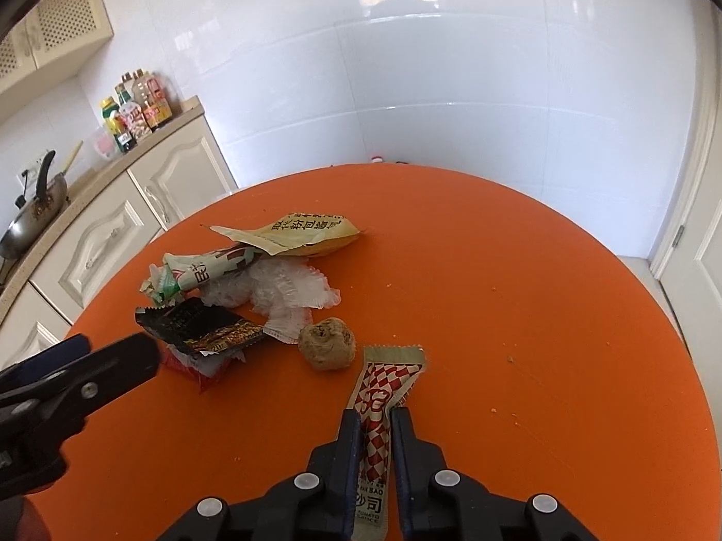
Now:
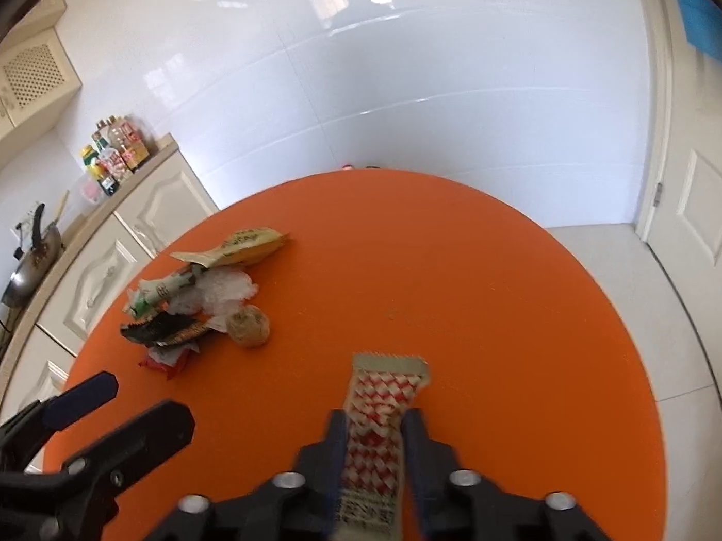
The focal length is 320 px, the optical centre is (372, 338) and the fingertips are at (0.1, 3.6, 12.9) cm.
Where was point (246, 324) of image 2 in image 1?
[332, 345]
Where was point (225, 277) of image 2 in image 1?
[292, 273]
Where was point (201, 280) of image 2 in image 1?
[255, 268]
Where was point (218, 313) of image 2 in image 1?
[276, 314]
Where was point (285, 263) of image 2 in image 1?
[363, 264]
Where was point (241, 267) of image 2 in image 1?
[305, 259]
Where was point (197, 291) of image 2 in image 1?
[247, 282]
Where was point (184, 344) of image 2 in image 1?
[228, 352]
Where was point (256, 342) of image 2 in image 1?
[339, 366]
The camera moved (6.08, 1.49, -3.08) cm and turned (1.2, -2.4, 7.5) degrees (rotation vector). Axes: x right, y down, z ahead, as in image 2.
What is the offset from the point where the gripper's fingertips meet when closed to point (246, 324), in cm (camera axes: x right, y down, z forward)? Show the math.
In image 1: (332, 345)
Lens distortion: small
Without the rotation = (332, 345) rotated by (-1.2, 2.4, -7.5) degrees = (347, 356)
Disparity in x = 347 - 246 = 101 px
Pixels from centre = 347 - 372 = -25 px
Depth = (focal length * move right - pixels from centre * move ahead) / disparity = (320 * 6.08 - (-25) * (-3.08)) / 101 = (1945.6 - 77) / 101 = 1868.6 / 101 = 18.5 cm
Right of the camera: about -7.7 cm
Down from the camera: about -0.8 cm
Offset = (right, down, depth) - fingertips = (-7.7, -0.8, 18.5) - (0.1, 3.6, 12.9) = (-7.8, -4.4, 5.6) cm
Between the fingers? no
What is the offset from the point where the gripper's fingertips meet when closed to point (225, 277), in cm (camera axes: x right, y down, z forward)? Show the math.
In image 1: (292, 273)
Lens distortion: too large to triangulate
Depth by eye: about 20.6 cm
Right of the camera: about -10.4 cm
Down from the camera: about -4.3 cm
Offset = (right, down, depth) - fingertips = (-10.4, -4.3, 20.6) - (0.1, 3.6, 12.9) = (-10.5, -7.9, 7.7) cm
Between the fingers? no
